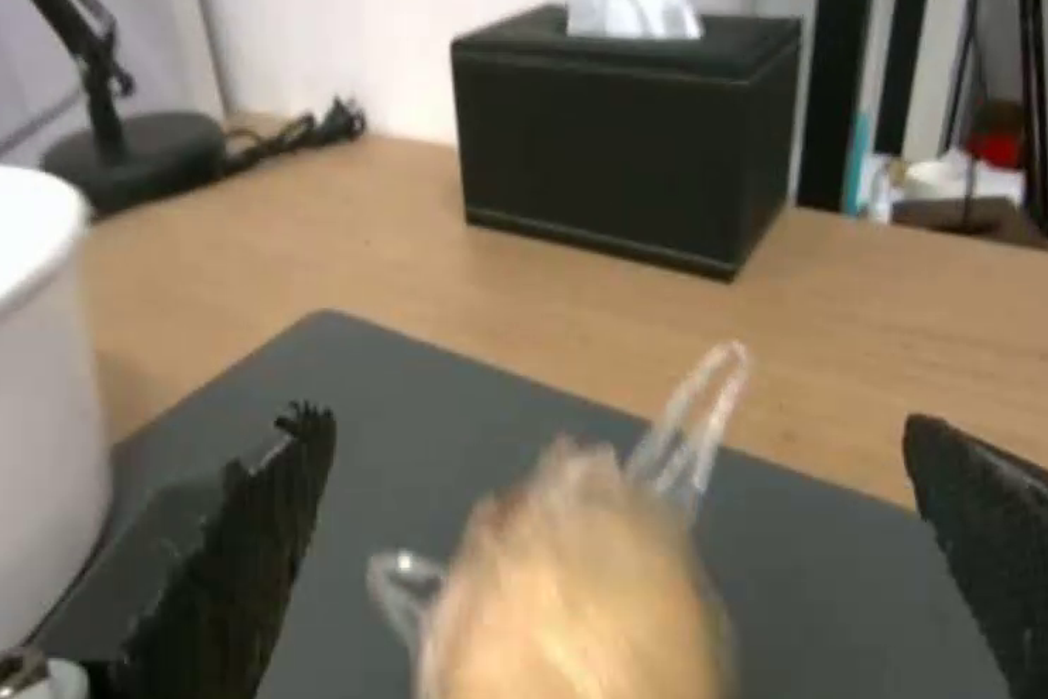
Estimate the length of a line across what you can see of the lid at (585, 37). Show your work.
Actual span ~ 20.0 cm
Endpoints: (473, 31), (780, 49)
Span in the image = sqrt((780 - 473)**2 + (49 - 31)**2) = 308 px
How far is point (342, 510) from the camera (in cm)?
28.0
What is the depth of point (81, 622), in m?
0.07
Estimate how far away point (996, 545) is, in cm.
10.0
